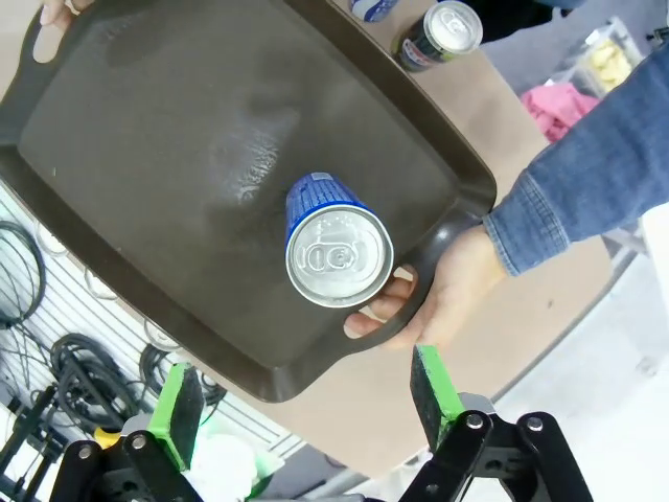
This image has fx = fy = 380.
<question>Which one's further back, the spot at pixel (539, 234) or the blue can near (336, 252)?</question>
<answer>Between the spot at pixel (539, 234) and the blue can near (336, 252), the greater distance from the camera belongs to the spot at pixel (539, 234).</answer>
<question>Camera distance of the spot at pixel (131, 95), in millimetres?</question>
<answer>The distance between the lens and the spot at pixel (131, 95) is 256 millimetres.</answer>
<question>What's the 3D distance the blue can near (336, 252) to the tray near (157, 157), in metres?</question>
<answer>Taking depth into account, the blue can near (336, 252) and the tray near (157, 157) are 0.193 metres apart.</answer>
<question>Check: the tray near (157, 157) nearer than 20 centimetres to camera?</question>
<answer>no</answer>
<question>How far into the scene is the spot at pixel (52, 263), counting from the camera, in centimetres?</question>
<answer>The estimated depth of the spot at pixel (52, 263) from the camera is 59.9 centimetres.</answer>
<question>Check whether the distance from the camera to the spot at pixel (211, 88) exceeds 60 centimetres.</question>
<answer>no</answer>
